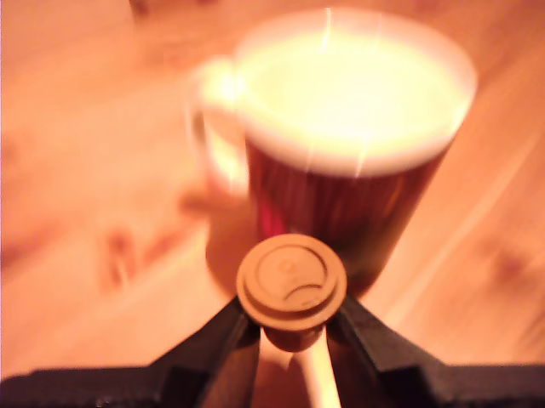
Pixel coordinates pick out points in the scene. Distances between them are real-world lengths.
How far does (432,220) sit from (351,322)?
0.121m

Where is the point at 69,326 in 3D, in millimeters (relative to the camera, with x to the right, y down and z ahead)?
(-84, 49, 159)

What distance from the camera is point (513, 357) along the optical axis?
0.150m

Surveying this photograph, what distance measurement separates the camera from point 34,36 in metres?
0.291

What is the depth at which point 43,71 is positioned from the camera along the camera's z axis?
0.296m

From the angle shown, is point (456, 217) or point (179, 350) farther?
point (456, 217)

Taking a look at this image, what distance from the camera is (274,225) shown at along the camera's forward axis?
5.98 inches

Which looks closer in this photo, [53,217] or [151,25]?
[53,217]

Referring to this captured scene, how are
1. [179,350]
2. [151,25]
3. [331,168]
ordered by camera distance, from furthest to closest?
[151,25]
[331,168]
[179,350]

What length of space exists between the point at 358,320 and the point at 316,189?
0.044m

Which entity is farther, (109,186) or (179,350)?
(109,186)

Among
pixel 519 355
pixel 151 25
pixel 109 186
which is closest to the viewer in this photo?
pixel 519 355

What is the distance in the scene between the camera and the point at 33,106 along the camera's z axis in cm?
26.4

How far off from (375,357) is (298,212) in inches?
2.53

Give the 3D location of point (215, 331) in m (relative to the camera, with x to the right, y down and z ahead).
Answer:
(-0.014, 0.030, 0.092)

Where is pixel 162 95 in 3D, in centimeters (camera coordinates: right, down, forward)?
(-8.0, -8.0, 27.4)

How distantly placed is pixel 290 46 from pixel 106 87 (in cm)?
17.7

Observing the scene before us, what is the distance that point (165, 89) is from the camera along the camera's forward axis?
279 millimetres

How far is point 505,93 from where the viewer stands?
0.274 meters

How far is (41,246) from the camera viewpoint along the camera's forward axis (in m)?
0.186

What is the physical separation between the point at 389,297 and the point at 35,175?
20.1cm

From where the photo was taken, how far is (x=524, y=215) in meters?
0.198

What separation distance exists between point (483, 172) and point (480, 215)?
1.35 inches
